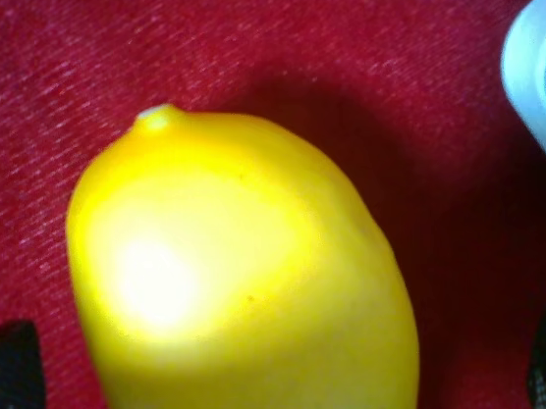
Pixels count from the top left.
Say the depth of the point at (41, 16). Answer in meters.
Answer: Close to 0.120 metres.
what is distance of the point at (1, 273) to the camera
Answer in meters.
Answer: About 0.129 metres from the camera.
how far is the point at (439, 83) from the point at (1, 273) in real life
Answer in meters.
Answer: Looks like 0.103 metres.
From the point at (41, 16), how far is the point at (537, 146) in meters?
Answer: About 0.111 metres apart.
